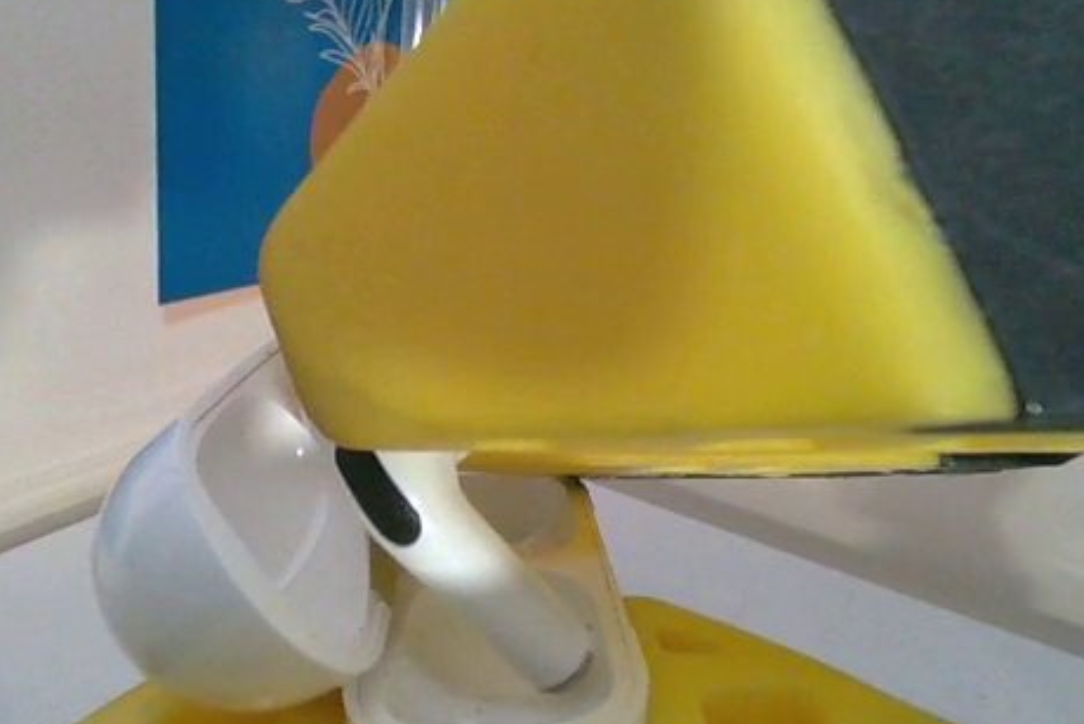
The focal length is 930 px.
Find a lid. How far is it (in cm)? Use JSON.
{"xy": [232, 548], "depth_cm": 5.4}
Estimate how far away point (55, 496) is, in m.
0.625
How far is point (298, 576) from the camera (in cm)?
5.8
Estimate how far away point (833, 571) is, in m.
0.628
